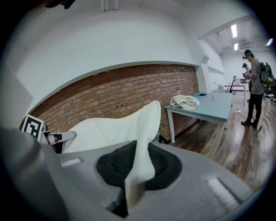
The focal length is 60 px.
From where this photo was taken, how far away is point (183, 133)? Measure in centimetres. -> ~124.2 cm.
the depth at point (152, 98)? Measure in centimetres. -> ~93.0 cm.
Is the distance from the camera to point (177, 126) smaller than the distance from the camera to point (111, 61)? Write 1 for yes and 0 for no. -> 0
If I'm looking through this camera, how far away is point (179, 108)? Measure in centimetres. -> ~74.0 cm.
